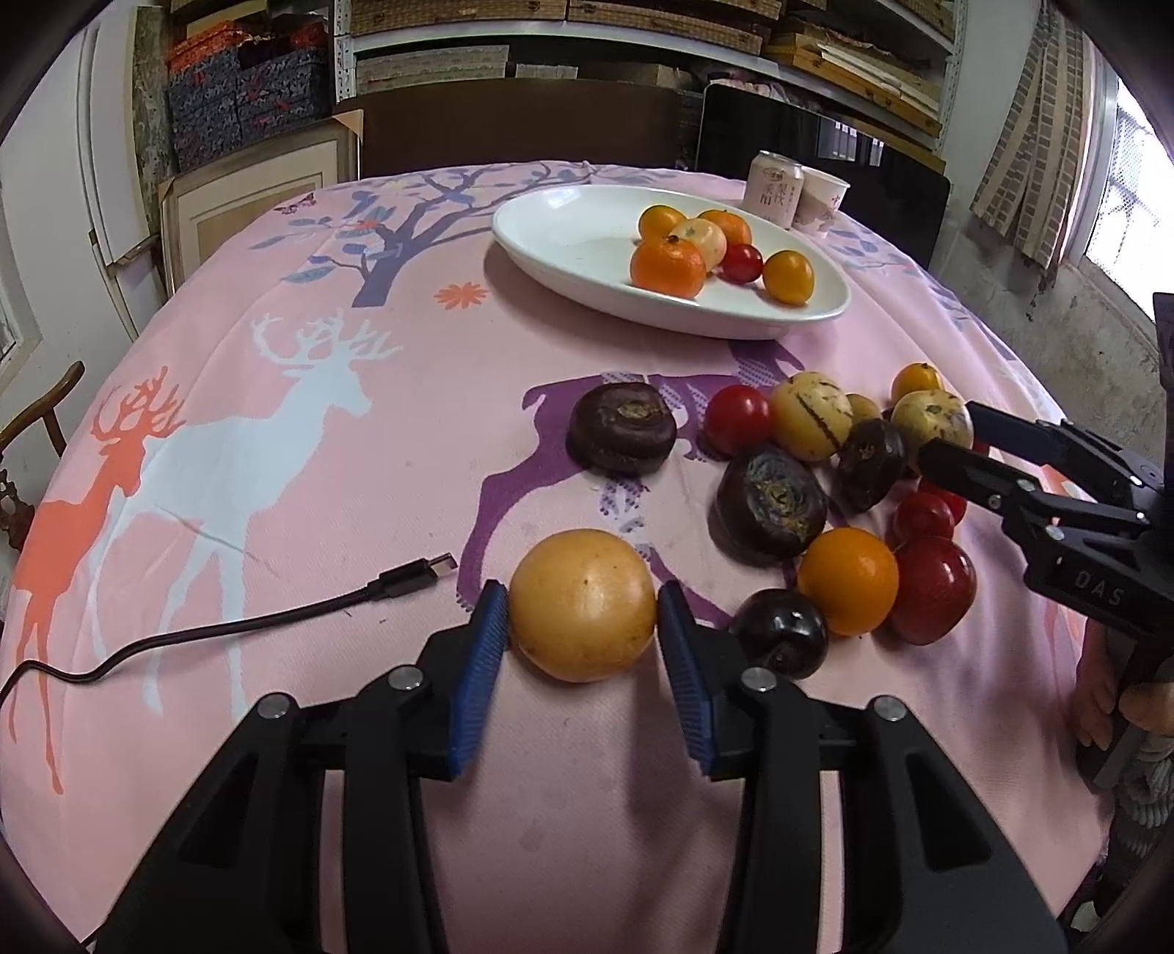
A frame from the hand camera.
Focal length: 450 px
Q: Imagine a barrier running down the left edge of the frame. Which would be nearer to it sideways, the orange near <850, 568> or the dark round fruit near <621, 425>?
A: the dark round fruit
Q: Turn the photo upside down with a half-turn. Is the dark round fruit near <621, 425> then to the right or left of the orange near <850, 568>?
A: right
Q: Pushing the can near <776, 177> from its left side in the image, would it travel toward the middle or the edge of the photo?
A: the edge
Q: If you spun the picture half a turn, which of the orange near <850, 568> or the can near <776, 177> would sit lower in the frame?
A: the can
